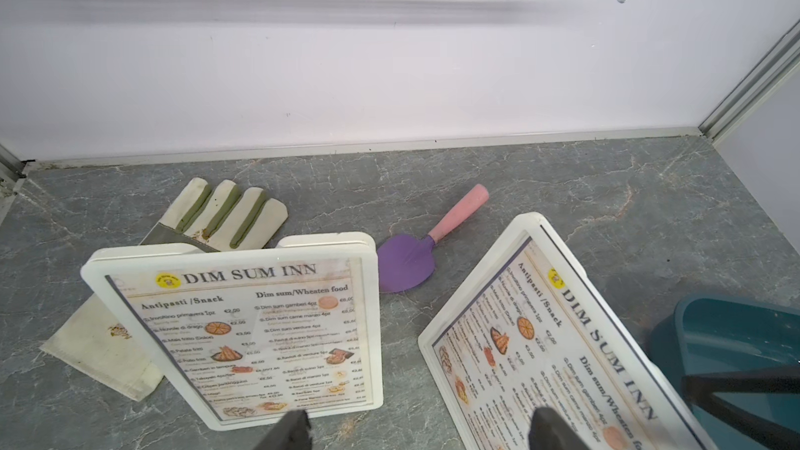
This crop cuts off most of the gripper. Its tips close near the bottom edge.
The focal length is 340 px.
If we only count the gripper's forward direction, how far is the pink handle near (461, 212) from the fingertips? (in inches) Answer: 15 in more.
What's the left-right separation from the fingertips to the pink handle near (461, 212)? (in inches) Answer: Roughly 3 in to the right for the pink handle near (461, 212).
